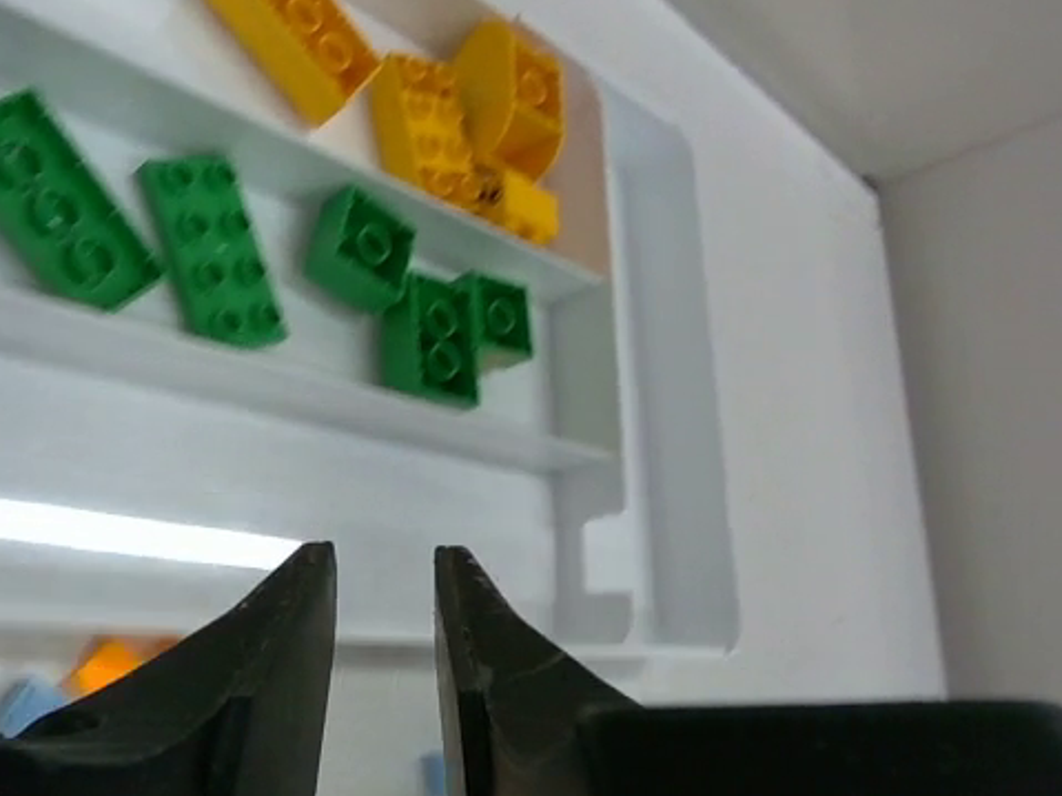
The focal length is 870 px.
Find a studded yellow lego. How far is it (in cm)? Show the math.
Position in the image: (417, 114)
Edge pixels: (377, 140), (462, 124)
Size in the image = sqrt((462 - 377)^2 + (140 - 124)^2) = 86 px
Real size: about 3.5 cm
Distance from the camera = focal length * real size / size in the image = 870 * 3.5 / 86 = 35.4 cm
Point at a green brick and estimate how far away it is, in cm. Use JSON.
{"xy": [18, 167], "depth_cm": 23.8}
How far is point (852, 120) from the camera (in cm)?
71.8
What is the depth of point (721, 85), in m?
0.59
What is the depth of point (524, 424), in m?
0.38
